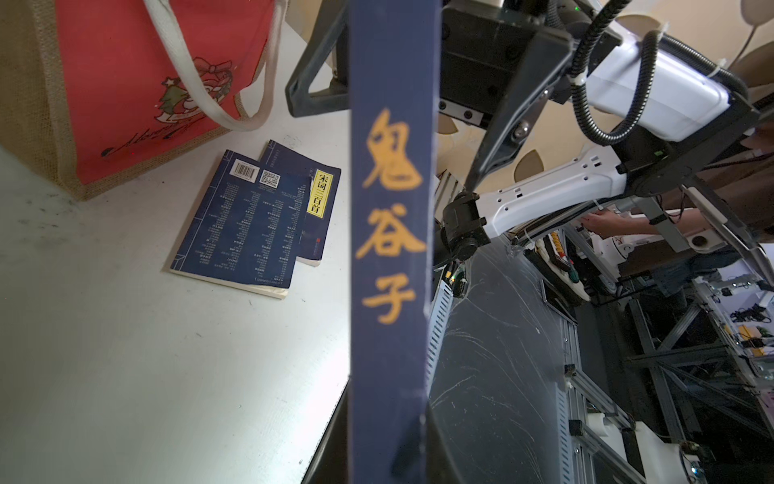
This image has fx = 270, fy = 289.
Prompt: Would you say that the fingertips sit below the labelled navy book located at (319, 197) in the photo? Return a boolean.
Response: true

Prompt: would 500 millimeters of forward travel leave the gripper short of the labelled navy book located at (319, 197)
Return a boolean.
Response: false

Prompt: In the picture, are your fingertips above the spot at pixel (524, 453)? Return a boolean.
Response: true

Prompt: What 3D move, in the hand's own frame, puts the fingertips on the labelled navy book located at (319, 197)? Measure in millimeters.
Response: 112 millimeters left, 57 millimeters down and 377 millimeters forward

